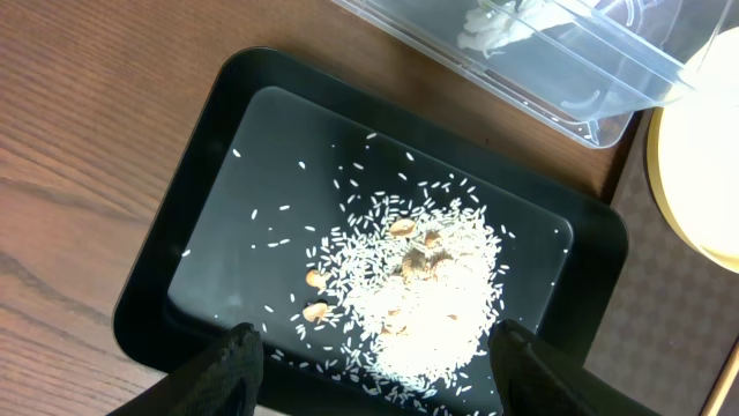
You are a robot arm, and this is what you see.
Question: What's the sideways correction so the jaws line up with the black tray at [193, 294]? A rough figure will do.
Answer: Left by 11cm.

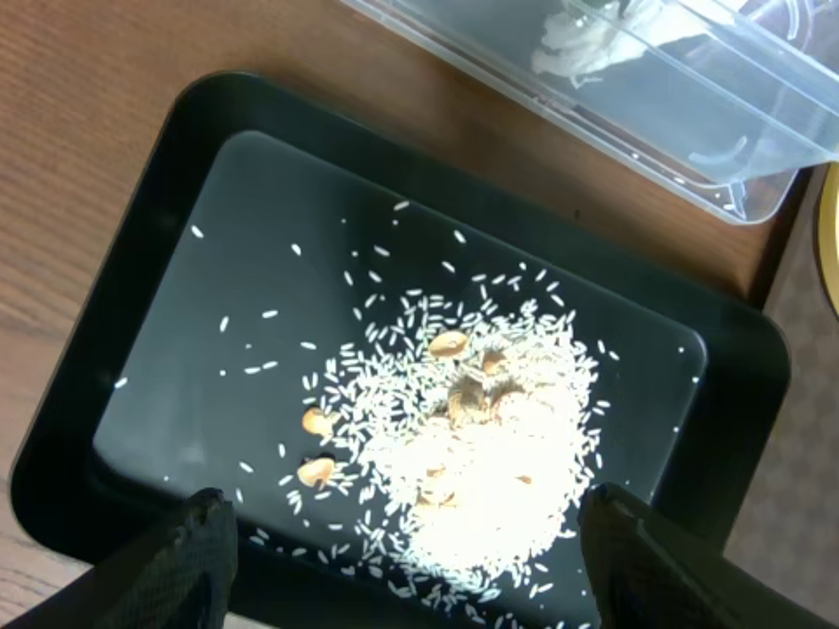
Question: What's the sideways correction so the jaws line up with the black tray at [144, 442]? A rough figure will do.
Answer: Left by 11cm.

